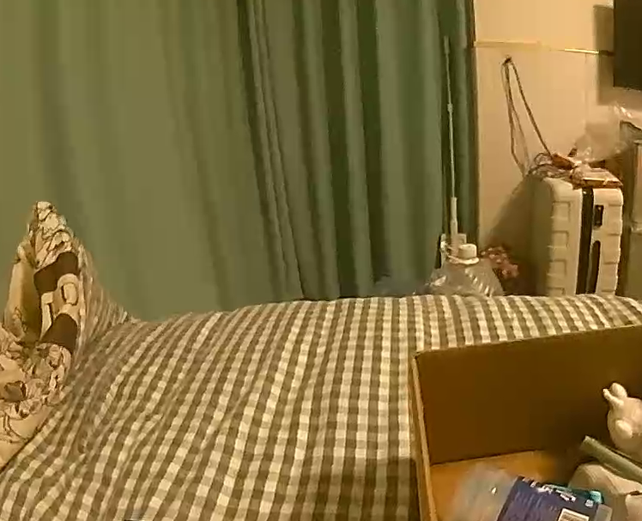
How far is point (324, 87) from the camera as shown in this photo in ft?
7.20

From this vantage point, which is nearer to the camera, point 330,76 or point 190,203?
point 190,203

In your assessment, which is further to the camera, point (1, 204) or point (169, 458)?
point (1, 204)

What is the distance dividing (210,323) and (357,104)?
1.68m

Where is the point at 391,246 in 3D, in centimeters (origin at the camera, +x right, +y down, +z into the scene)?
(30.8, -6.3, 231.2)

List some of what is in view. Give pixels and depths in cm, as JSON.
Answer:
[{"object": "gray-and-white checked cover", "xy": [263, 442], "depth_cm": 45.2}, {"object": "blue label", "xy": [538, 519], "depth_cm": 23.2}, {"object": "patterned pillow", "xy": [53, 279], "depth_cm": 55.2}, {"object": "white rabbit figurine", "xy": [641, 425], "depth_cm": 32.3}]

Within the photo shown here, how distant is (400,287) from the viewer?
2.11 m

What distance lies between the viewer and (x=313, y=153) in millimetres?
2256

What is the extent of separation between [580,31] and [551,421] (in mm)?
2051

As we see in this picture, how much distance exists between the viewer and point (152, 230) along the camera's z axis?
54.30 inches

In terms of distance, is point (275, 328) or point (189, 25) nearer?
point (275, 328)

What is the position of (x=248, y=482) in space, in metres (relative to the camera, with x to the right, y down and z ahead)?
(-0.064, 0.182, 0.409)

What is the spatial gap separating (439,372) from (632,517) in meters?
0.17

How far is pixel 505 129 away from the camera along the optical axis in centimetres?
206.1

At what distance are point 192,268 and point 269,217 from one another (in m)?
0.76

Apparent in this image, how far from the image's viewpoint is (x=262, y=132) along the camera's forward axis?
2.22 meters

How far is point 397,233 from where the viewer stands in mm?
2299

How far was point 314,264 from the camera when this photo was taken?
2.41 metres
